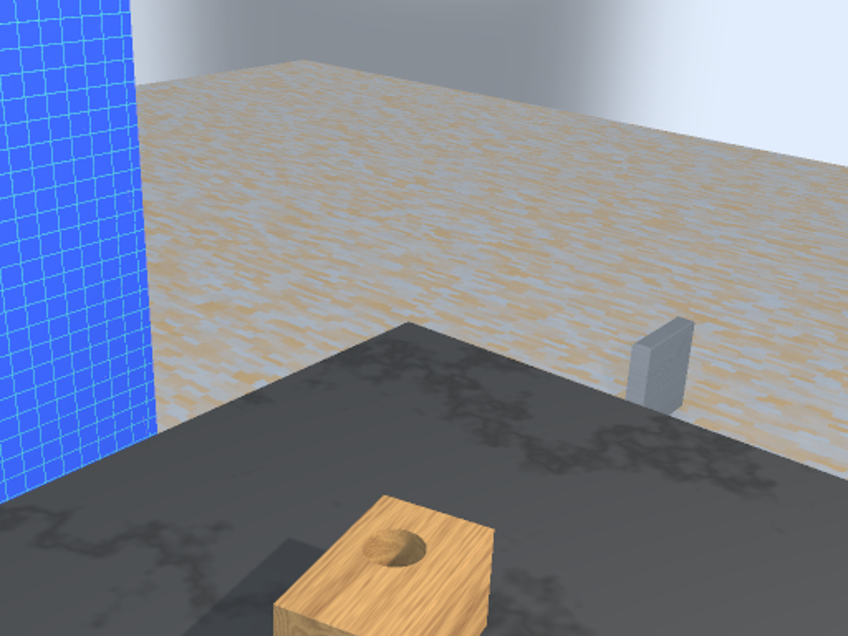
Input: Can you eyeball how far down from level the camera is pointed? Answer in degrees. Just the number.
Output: 23
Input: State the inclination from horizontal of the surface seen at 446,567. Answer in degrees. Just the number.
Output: 0
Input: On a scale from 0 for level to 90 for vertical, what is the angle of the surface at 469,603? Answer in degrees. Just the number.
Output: 90
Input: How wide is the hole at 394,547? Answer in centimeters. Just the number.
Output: 2.5
